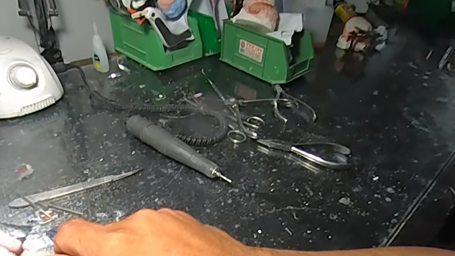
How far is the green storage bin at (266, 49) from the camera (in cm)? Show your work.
Edges: (220, 46), (313, 59)
Physical size across the view ≈ 19.3 cm
Apparent size = √((313 − 220)² + (59 − 46)²) = 94 px
Focal length ≈ 320 px
Depth = focal length × physical size ÷ apparent size = 320 × 19.3 ÷ 94 = 65.7 cm
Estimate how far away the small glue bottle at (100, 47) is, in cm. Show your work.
Edges: (93, 22), (106, 72)
Physical size across the view ≈ 9.4 cm
Apparent size = √((106 − 93)² + (72 − 22)²) = 52 px
Depth = focal length × physical size ÷ apparent size = 320 × 9.4 ÷ 52 = 57.8 cm
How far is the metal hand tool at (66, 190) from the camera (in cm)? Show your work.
Edges: (8, 205), (142, 169)
Physical size across the view ≈ 15.6 cm
Apparent size = √((142 − 8)² + (205 − 169)²) = 139 px
Depth = focal length × physical size ÷ apparent size = 320 × 15.6 ÷ 139 = 35.9 cm
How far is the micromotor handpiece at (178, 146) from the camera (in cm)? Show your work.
Edges: (127, 120), (231, 182)
Physical size across the view ≈ 15.5 cm
Apparent size = √((231 − 127)² + (182 − 120)²) = 121 px
Depth = focal length × physical size ÷ apparent size = 320 × 15.5 ÷ 121 = 41.0 cm
